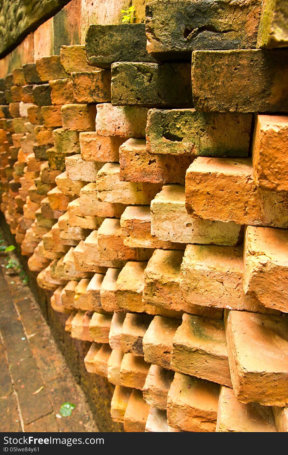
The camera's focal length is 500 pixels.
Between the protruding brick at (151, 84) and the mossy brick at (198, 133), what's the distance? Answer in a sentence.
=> A straight line from the protruding brick at (151, 84) to the mossy brick at (198, 133) would be 6.2 inches long.
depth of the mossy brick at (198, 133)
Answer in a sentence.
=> From the lens, the mossy brick at (198, 133) is about 31.1 inches away.
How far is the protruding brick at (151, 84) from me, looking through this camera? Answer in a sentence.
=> The protruding brick at (151, 84) appears at a camera distance of 34.8 inches.
